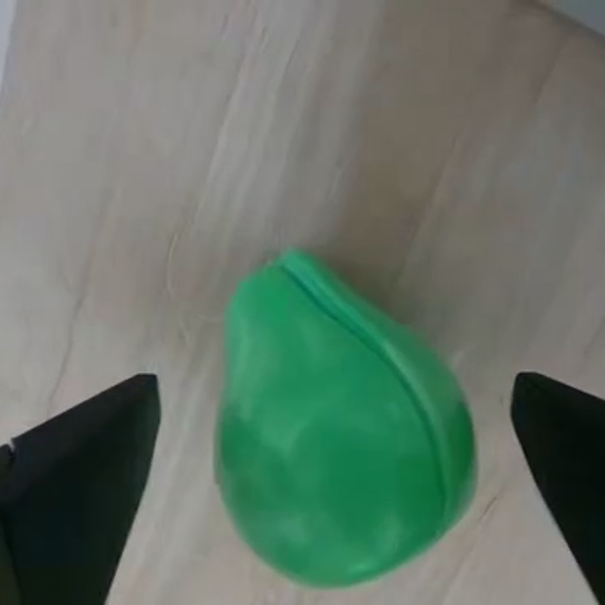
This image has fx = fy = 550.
* **the round green produce at x=348, y=446 span across:** 5.5 cm
